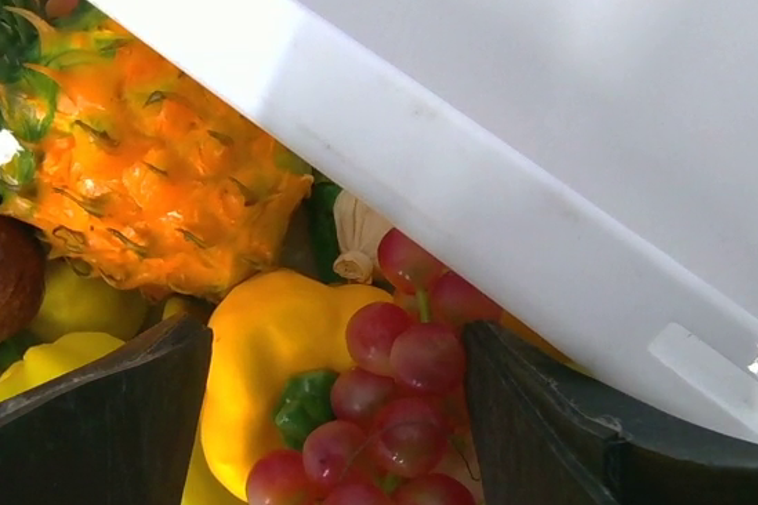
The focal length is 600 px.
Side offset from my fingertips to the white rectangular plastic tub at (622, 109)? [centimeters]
10.0 centimeters right

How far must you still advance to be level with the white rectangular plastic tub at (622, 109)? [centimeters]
9.2 centimeters

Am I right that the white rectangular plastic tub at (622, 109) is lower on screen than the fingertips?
no

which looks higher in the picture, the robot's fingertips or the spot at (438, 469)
the robot's fingertips

